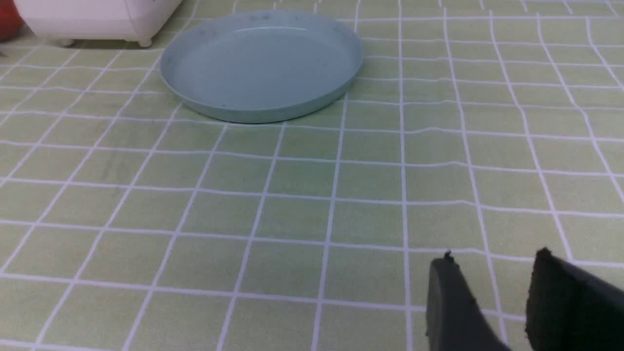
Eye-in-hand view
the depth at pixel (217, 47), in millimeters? 457mm.
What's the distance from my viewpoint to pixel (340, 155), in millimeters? 332mm.
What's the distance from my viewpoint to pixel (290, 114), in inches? 14in.
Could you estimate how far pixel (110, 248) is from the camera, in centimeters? 28cm.
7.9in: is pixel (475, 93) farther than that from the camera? Yes.
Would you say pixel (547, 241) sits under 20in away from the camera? Yes.
